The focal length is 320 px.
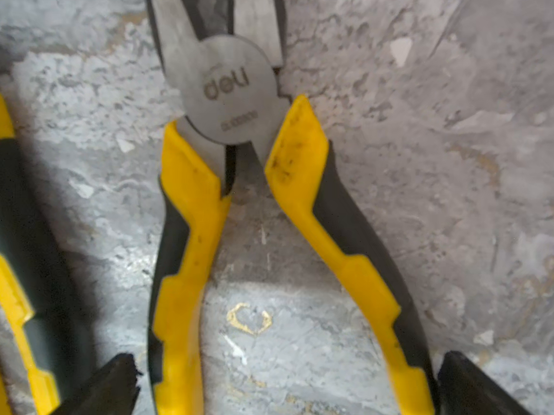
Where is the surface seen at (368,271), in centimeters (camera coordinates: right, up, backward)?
(2.3, -1.5, -7.9)

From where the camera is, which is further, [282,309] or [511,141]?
[282,309]

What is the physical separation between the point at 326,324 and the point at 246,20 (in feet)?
0.28

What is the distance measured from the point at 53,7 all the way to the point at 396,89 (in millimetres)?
90

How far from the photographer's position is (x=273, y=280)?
0.10m

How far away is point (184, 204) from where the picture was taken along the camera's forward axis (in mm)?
76

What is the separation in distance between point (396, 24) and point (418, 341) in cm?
7.6

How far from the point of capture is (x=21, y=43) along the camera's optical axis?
0.09m

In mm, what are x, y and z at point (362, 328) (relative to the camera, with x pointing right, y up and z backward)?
(28, -37, -104)

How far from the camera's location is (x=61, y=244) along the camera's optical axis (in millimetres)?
105

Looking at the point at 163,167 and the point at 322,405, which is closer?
the point at 163,167

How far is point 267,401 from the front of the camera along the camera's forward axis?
0.12 meters

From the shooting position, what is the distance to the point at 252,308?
0.346ft

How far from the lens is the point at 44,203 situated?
0.10m

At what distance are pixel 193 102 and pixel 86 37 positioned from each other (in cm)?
3.8

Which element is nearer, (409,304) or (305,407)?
(409,304)

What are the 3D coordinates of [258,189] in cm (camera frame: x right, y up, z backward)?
(-0.5, 0.5, -9.2)

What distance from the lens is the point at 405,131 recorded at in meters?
0.08

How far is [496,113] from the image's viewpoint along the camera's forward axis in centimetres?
7.9

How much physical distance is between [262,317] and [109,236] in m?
0.05

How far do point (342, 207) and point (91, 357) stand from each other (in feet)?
0.32
